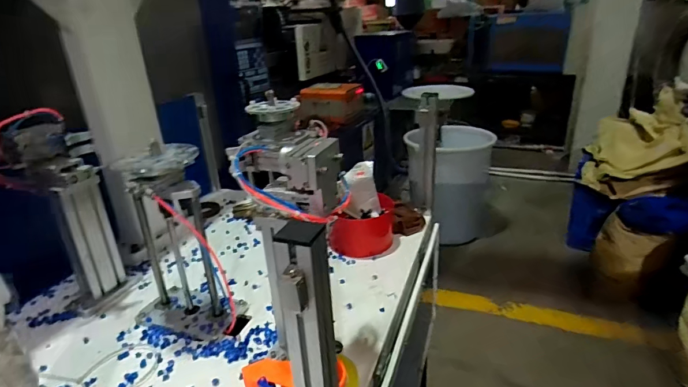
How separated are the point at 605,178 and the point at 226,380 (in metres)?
2.172

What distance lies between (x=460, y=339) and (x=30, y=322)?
161.7 centimetres

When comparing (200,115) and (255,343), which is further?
(200,115)

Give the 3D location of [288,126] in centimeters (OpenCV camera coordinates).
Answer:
(-14.2, -17.1, 104.3)

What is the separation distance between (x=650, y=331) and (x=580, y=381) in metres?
0.829

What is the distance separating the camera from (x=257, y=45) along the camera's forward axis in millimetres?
1832

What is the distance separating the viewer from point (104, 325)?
79.7 centimetres

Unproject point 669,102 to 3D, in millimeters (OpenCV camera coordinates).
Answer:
(1708, -477, 2131)

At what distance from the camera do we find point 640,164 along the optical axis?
6.187ft

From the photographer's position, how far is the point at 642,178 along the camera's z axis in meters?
1.878

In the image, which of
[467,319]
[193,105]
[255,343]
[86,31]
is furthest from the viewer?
[467,319]

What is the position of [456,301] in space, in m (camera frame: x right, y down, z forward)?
(0.577, 0.550, 2.073)

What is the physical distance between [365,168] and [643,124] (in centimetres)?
205.6

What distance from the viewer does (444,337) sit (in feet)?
6.326

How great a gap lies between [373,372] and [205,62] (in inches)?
51.78

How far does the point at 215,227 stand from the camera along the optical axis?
3.721 ft

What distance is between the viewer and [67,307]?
0.832m

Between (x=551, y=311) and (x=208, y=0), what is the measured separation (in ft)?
6.456

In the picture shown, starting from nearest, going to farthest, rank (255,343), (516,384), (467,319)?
(255,343) < (516,384) < (467,319)

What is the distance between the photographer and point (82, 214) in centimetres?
80.2

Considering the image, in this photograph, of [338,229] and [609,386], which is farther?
[609,386]

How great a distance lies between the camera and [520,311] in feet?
6.549

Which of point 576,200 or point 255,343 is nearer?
point 255,343
